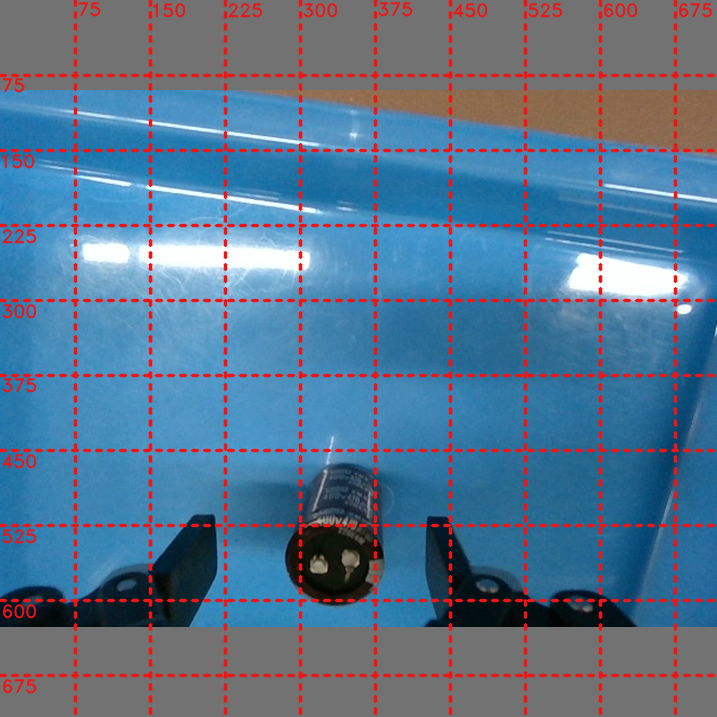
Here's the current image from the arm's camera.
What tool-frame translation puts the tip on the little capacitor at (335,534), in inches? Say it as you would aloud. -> Right: zero inches, up: one inch and back: one inch
